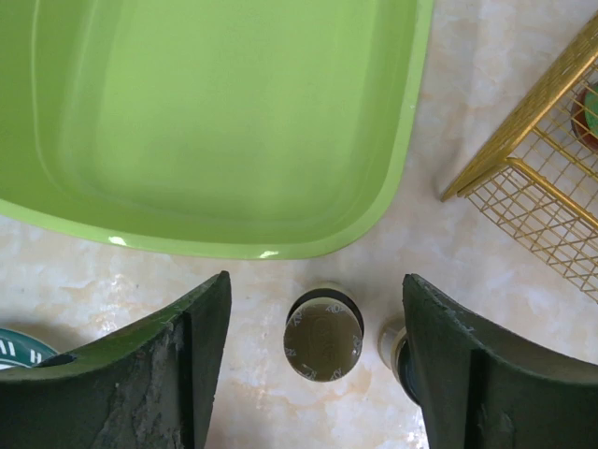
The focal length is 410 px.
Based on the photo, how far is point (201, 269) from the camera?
0.303m

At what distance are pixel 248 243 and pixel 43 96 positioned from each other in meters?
0.206

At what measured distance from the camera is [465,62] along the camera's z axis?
0.312 metres

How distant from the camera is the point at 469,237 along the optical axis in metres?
0.291

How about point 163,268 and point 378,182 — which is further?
point 163,268

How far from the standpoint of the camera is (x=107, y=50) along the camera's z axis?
33.3 cm

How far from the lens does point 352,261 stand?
295 millimetres

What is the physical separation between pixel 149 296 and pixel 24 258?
0.100 m

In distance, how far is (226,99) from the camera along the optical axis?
0.320 metres

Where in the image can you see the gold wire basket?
(576, 196)

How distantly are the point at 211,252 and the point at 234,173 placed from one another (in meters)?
0.102

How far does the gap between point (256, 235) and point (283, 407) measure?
12.2cm

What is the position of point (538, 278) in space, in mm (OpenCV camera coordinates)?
(176, 39, 282)

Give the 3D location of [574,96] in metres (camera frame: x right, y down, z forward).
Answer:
(0.187, -0.087, 0.260)

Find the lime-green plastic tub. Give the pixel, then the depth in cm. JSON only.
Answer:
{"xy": [174, 122], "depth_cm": 32.0}

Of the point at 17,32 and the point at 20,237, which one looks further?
the point at 20,237

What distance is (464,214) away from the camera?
294 millimetres

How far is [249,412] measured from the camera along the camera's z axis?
28.4 centimetres

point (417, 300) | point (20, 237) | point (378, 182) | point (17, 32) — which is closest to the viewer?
point (417, 300)
